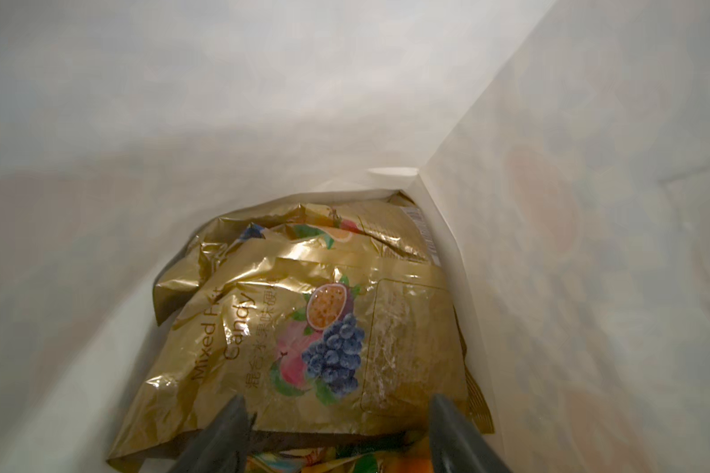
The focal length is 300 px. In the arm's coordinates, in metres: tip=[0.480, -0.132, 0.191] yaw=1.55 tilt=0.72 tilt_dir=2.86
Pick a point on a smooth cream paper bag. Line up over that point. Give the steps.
Smooth cream paper bag: at (518, 198)
Spot straight below the gripper: (300, 358)
Offset right in the picture: about 0.098 m
Offset up in the picture: about 0.079 m
Picture right, in the arm's axes = (cos(yaw), sin(yaw)) = (cos(1.55), sin(1.55)) = (0.021, 1.000)
Picture up, in the arm's axes = (-sin(yaw), cos(yaw)) = (-1.000, 0.021)
Move = offset right * picture right + offset up * picture up = 0.098 * (0.021, 1.000) + 0.079 * (-1.000, 0.021) = (-0.077, 0.100) m
Goal = tip + move = (0.480, -0.132) + (-0.077, 0.100) = (0.403, -0.032) m
Distance to move = sqrt((-0.077)^2 + 0.100^2) = 0.126 m
Lined up to begin with (within 0.02 m)? 0.126 >= 0.02, so no
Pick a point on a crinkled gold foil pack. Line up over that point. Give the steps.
Crinkled gold foil pack: at (308, 336)
Spot straight below the gripper: (300, 358)
Offset right in the picture: about 0.006 m
Offset up in the picture: about 0.013 m
Picture right, in the arm's axes = (cos(yaw), sin(yaw)) = (cos(1.55), sin(1.55)) = (0.021, 1.000)
Picture up, in the arm's axes = (-sin(yaw), cos(yaw)) = (-1.000, 0.021)
Move = offset right * picture right + offset up * picture up = 0.006 * (0.021, 1.000) + 0.013 * (-1.000, 0.021) = (-0.013, 0.006) m
Goal = tip + move = (0.480, -0.132) + (-0.013, 0.006) = (0.467, -0.126) m
Distance to move = sqrt((-0.013)^2 + 0.006^2) = 0.014 m
Lined up to begin with (within 0.02 m)? 0.014 < 0.02, so yes
